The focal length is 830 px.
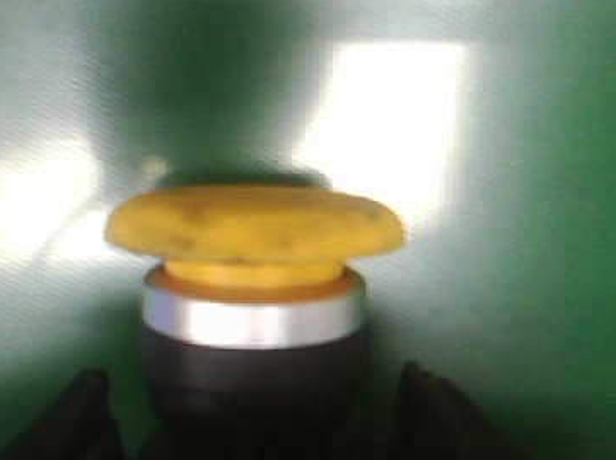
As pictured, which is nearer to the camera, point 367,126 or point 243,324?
point 243,324

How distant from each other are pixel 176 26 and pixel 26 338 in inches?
2.37

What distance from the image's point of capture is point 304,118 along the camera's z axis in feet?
0.475

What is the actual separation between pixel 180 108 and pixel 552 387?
0.083 meters

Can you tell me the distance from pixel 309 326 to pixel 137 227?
0.026 m

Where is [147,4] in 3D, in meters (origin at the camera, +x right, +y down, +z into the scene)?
(-0.027, -0.038, 0.142)

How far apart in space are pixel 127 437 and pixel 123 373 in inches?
0.45

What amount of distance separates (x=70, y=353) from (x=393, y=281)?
0.058 m

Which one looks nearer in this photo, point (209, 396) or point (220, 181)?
point (209, 396)

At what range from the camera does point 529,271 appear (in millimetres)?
150

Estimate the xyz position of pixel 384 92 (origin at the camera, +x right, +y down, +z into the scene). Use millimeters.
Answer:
(13, -24, 145)

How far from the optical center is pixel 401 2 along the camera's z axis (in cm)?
14.5

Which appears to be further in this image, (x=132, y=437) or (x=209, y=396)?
(x=132, y=437)

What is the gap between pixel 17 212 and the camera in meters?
0.143

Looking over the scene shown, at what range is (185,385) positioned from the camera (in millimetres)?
107

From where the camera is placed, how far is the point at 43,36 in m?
0.140

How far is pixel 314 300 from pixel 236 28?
0.057 metres

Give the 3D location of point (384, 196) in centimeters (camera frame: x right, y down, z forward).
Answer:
(1.3, -0.6, 14.7)

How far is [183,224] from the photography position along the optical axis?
0.344 feet

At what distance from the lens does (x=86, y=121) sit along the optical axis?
0.142 m

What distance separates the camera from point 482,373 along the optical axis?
151mm
